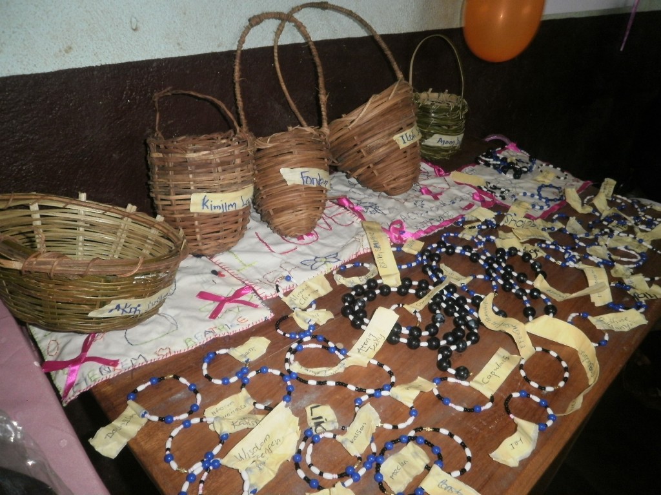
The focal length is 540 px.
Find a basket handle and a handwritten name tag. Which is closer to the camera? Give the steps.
Basket handle: at (314, 55), depth ~ 80.1 cm
Handwritten name tag: at (130, 305), depth ~ 59.4 cm
Comparison: 59.4 < 80.1
Answer: handwritten name tag
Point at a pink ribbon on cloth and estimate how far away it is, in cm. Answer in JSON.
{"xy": [77, 363], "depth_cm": 60.2}
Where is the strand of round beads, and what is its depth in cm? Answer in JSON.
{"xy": [340, 355], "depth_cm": 64.3}
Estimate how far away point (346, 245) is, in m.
0.820
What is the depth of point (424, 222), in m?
0.896
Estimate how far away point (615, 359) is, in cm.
65.5
